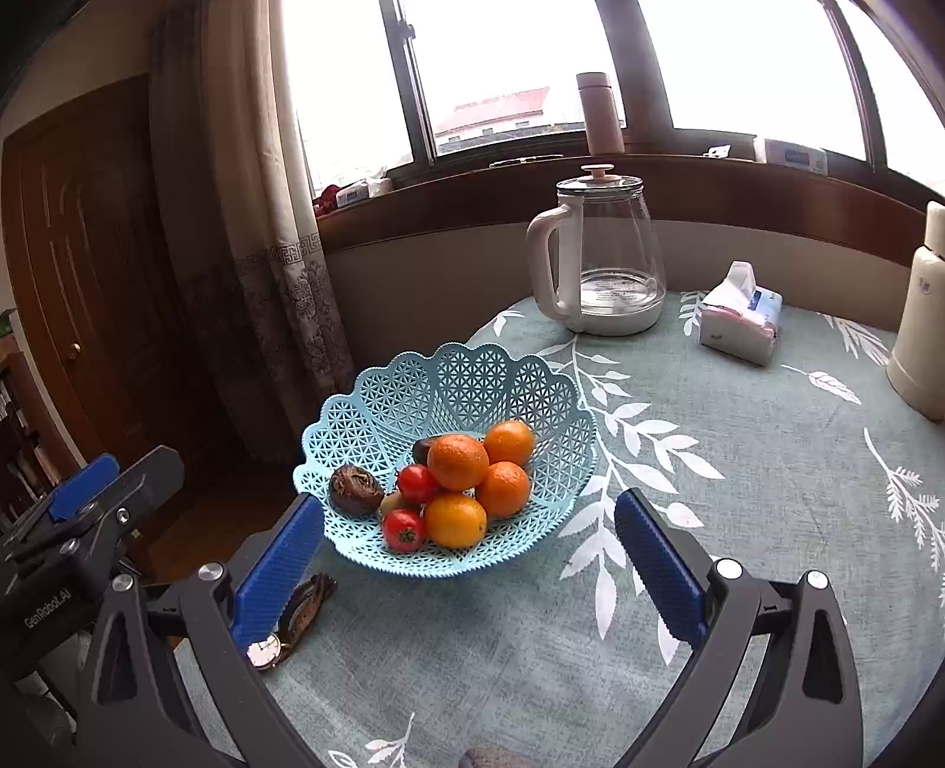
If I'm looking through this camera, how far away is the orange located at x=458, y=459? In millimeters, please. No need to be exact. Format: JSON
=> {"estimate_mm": 229}
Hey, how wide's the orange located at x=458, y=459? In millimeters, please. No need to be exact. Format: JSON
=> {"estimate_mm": 40}
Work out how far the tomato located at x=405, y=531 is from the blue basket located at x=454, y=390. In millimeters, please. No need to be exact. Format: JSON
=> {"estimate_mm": 155}
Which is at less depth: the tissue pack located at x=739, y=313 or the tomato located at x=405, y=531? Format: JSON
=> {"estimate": "tomato"}
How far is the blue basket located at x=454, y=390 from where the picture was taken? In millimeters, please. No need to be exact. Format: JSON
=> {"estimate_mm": 336}
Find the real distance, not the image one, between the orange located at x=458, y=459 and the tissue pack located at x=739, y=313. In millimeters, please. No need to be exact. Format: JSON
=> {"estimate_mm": 345}
